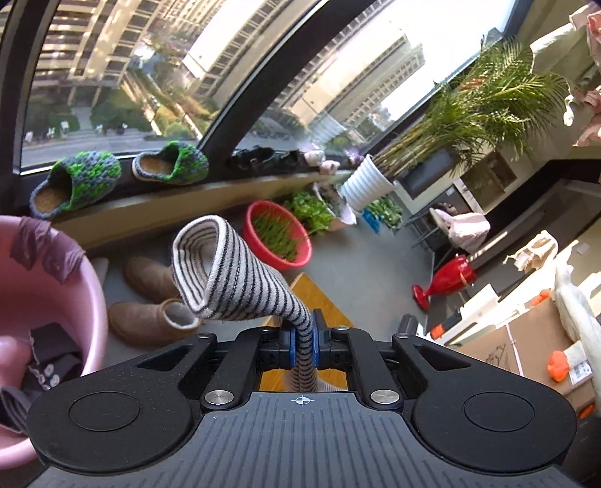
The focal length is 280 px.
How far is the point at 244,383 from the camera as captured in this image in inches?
2.56

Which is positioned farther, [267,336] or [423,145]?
[423,145]

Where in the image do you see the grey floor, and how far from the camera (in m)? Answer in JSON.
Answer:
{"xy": [361, 259], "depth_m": 1.889}

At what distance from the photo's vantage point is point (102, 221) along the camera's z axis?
1.918 ft

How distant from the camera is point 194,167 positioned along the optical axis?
0.75 m

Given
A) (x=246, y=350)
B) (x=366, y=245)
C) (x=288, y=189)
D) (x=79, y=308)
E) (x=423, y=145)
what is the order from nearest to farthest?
(x=246, y=350)
(x=79, y=308)
(x=288, y=189)
(x=423, y=145)
(x=366, y=245)

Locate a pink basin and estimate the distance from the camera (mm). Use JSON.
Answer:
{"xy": [90, 300], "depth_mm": 386}

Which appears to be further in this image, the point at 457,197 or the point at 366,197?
the point at 457,197

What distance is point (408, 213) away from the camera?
3603 mm

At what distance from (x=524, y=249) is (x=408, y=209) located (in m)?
2.59

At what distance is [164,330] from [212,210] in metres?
0.53

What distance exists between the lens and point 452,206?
134.36 inches

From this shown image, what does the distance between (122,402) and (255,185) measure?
1135 millimetres

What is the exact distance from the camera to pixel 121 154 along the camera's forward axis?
1.989 feet

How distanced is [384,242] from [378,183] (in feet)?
2.26

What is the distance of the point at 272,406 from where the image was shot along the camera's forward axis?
5.7cm

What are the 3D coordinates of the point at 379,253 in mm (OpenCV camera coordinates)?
(607, 47, 2160)

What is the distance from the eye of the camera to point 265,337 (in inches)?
3.88

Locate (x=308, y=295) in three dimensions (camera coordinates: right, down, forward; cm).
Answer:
(1.1, 7.3, 43.0)
